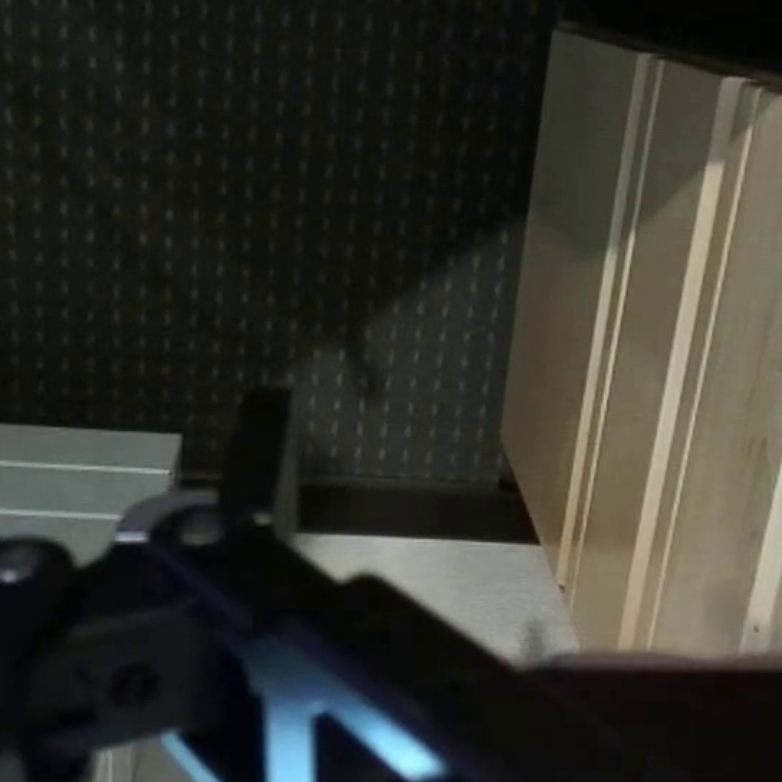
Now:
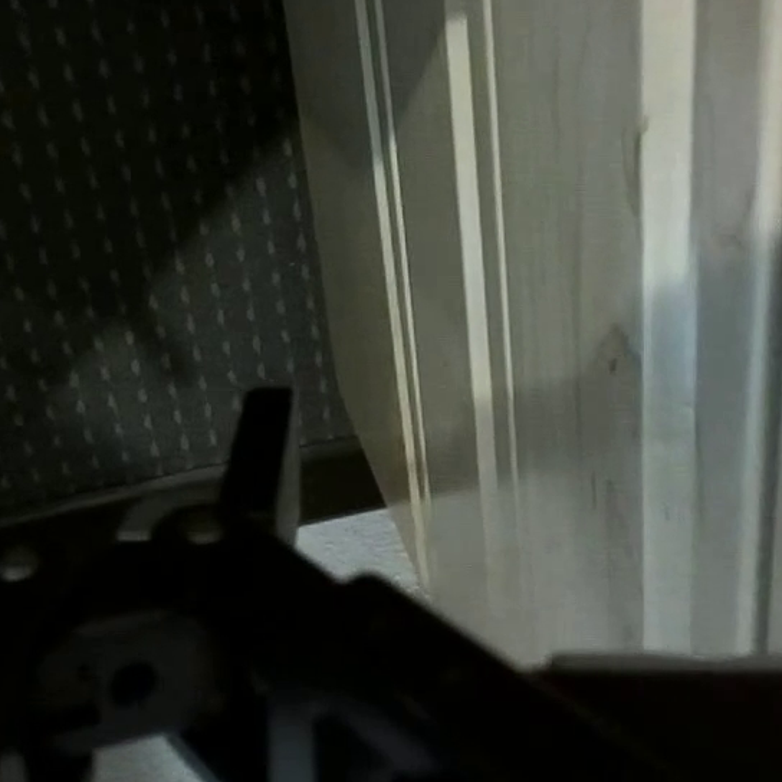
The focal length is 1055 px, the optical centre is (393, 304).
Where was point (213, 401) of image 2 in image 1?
[390, 424]
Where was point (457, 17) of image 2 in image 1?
[717, 163]
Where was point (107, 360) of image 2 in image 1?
[319, 368]
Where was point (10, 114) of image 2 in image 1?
[306, 162]
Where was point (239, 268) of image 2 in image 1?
[440, 321]
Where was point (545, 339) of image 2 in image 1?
[734, 360]
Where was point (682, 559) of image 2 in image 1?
out of view
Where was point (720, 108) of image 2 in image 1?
out of view
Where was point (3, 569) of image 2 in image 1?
on the gripper
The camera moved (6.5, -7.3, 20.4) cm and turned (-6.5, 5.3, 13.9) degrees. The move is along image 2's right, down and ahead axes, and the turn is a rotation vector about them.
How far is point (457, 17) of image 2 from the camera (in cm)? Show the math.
Same point in image 1: (717, 163)
Lens distortion: small
Corrected for the turn = (717, 163) rotated by (6.5, -5.3, -13.9) degrees = (563, -19)
Shift in x = 563 - 457 = 106 px
Pixels from centre = 563 - 393 = 170 px
Depth = (focal length * move right - pixels from centre * move ahead) / shift = (1055 * 6.5 - 170 * 20.4) / 106 = (6857.5 - 3468) / 106 = 3389.5 / 106 = 32.0 cm
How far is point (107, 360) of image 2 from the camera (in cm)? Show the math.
Same point in image 1: (319, 368)
Lens distortion: small
Corrected for the turn = (319, 368) rotated by (6.5, -5.3, -13.9) degrees = (224, 277)
Shift in x = 224 - 107 = 117 px
Pixels from centre = 224 - 393 = -169 px
Depth = (focal length * move right - pixels from centre * move ahead) / shift = (1055 * 6.5 - (-169) * 20.4) / 117 = (6857.5 - (-3447.6)) / 117 = 10305.1 / 117 = 88.1 cm
